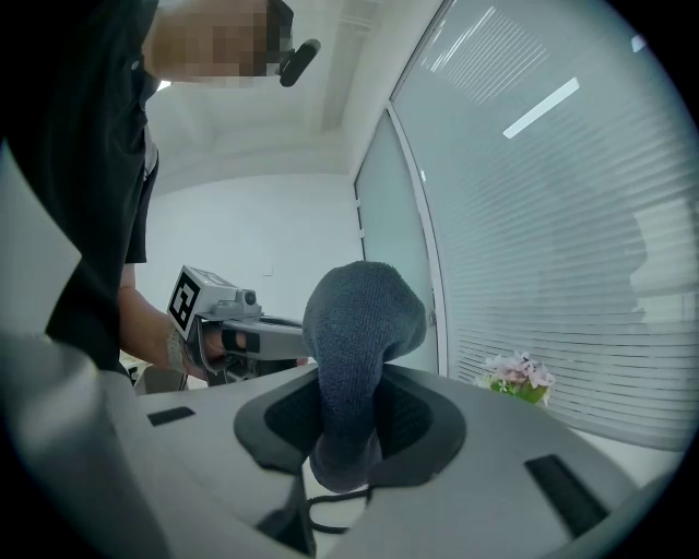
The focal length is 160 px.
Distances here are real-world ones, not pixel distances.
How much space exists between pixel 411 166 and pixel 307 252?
1090 mm

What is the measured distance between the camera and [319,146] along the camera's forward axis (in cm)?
163.5

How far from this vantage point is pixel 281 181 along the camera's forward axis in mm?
1488

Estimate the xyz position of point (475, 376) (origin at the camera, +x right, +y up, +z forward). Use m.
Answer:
(0.470, -0.361, 0.485)

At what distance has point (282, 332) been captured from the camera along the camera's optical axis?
0.487 feet

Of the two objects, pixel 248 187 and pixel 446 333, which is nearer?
pixel 446 333

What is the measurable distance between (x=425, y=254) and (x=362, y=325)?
2.442 ft

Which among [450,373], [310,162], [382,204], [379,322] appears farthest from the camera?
[310,162]

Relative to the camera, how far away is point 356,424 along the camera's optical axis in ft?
0.242

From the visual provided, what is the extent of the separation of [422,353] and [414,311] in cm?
85.8

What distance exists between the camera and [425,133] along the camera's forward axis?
56.0 centimetres

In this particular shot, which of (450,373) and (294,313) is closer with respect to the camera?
(450,373)

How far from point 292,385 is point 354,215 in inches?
66.08

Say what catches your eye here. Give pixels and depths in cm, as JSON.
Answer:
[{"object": "blue cloth", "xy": [362, 317], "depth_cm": 7.7}]

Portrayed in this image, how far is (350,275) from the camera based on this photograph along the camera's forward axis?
8.5 cm

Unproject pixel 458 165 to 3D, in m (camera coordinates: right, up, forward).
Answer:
(0.386, 0.418, 0.463)

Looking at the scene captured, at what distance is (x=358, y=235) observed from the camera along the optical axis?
158.4cm

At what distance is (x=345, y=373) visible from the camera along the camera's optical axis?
6.9 cm
